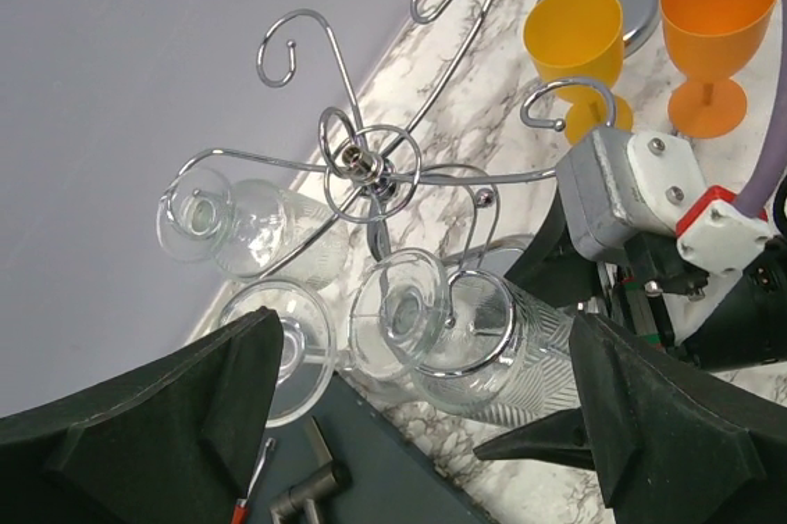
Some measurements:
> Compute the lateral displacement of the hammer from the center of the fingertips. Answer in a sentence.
The horizontal offset in the image from the tool tip to the hammer is 0.107 m left.
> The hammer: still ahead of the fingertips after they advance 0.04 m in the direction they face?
yep
